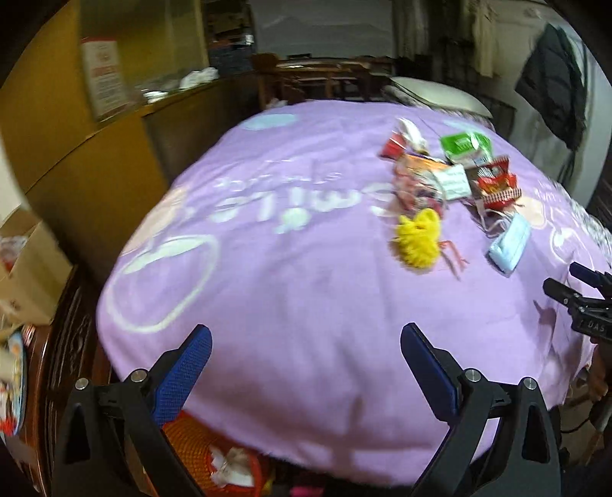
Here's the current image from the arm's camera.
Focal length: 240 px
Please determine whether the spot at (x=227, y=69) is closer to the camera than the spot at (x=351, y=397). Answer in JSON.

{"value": false}

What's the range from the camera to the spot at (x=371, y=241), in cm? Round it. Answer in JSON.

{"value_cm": 23}

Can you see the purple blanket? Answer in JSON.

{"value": true}

